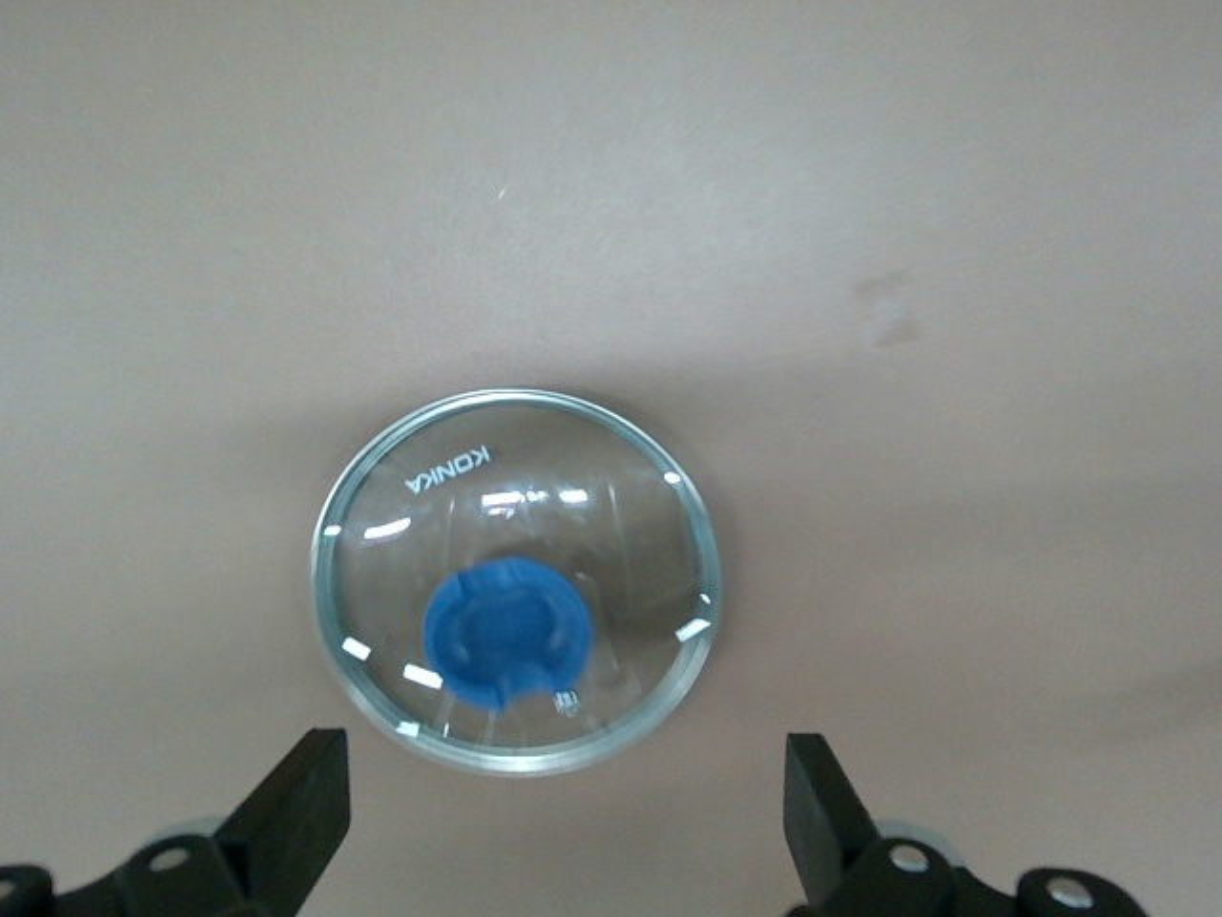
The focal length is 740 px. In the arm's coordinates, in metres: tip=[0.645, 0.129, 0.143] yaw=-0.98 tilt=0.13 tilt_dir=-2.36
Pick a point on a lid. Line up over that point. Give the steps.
Lid: pixel (520, 574)
Spot straight below the gripper: (582, 540)
Error right in the picture ~ -0.021 m
Error up in the picture ~ 0.003 m
Picture right, in the arm's axes = (cos(yaw), sin(yaw)) = (cos(-0.98), sin(-0.98)) = (0.557, -0.830)
Picture up, in the arm's axes = (-sin(yaw), cos(yaw)) = (0.830, 0.557)
Move = error right * picture right + error up * picture up = -0.021 * (0.557, -0.830) + 0.003 * (0.830, 0.557) = (-0.009, 0.019) m
Goal = tip + move = (0.645, 0.129) + (-0.009, 0.019) = (0.636, 0.148) m
Length of the move = sqrt((-0.009)**2 + 0.019**2) = 0.021 m
Already lined up (within 0.02 m)? 0.021 >= 0.02, so no
